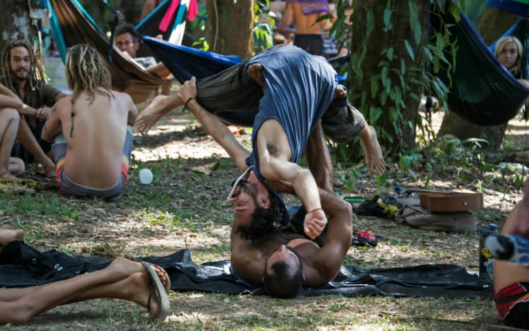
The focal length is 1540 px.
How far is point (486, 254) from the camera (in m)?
7.69
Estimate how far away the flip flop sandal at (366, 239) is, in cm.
933.1
